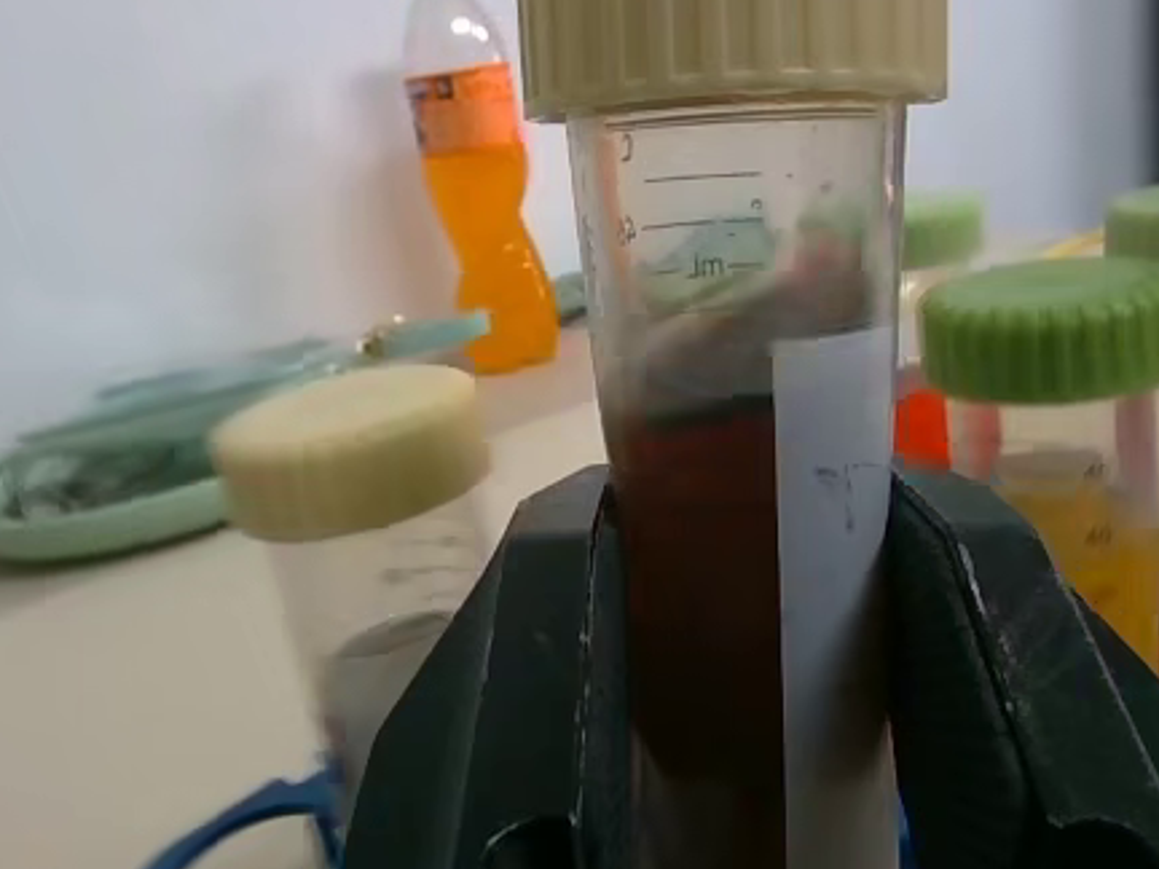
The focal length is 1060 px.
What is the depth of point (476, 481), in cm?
13.6
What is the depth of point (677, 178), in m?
0.077
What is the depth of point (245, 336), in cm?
61.3
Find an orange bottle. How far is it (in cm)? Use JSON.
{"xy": [452, 57], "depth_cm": 58.8}
